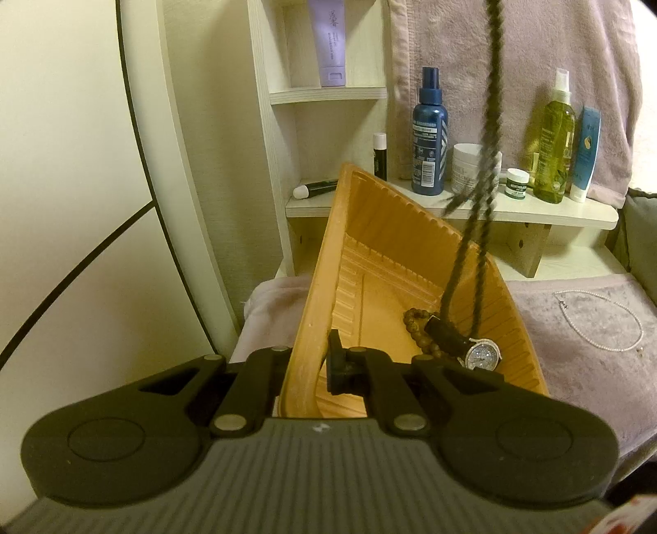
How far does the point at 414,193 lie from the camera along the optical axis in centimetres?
35.1

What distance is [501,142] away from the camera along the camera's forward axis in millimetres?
330

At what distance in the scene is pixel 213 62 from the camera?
33.6cm

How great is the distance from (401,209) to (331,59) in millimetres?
176

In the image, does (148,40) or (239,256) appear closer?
(148,40)

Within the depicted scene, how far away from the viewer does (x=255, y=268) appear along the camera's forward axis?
53.9cm

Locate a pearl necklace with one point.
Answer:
(600, 323)

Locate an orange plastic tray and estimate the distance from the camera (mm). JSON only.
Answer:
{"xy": [394, 247], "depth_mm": 315}

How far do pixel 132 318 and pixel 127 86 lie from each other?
1.072ft

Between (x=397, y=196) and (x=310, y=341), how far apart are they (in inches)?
8.37

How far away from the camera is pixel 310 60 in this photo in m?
0.320

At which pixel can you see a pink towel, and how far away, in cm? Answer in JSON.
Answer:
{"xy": [534, 62], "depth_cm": 25.5}

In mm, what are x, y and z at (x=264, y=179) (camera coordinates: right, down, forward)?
(-85, -122, 435)

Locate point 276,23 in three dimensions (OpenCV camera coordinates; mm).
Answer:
(-51, -273, 268)

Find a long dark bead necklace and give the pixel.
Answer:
(491, 107)

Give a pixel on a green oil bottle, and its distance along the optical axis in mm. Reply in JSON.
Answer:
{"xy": [554, 140], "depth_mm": 279}

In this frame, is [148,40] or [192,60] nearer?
[148,40]

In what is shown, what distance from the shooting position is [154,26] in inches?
10.40

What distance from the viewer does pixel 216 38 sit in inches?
12.41

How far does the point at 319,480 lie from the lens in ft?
0.141

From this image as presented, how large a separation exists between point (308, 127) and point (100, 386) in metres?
0.432

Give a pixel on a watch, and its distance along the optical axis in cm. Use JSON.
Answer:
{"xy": [483, 355], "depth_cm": 21.2}

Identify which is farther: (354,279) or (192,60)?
(192,60)
